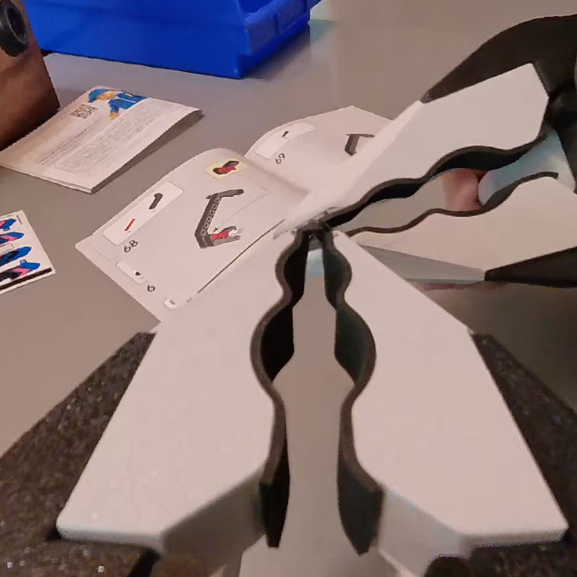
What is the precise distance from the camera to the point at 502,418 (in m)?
0.078

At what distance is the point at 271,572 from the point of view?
18.6cm

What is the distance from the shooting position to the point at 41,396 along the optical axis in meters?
0.248

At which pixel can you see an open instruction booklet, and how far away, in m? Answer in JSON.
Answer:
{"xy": [194, 209], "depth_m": 0.328}

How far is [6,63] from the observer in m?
0.408

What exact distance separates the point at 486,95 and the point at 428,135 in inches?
0.97

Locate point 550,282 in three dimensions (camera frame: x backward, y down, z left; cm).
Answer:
(-16.4, -0.2, -8.5)

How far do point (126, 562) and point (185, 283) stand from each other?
0.238m

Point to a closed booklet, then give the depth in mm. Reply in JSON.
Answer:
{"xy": [99, 135], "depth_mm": 423}

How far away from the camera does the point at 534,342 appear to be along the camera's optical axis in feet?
0.838

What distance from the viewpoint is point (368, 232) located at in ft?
0.526

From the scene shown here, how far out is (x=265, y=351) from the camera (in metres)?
0.097

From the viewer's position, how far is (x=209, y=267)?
297mm

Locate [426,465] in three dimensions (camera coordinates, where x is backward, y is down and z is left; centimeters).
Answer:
(-7.1, 2.5, -1.9)
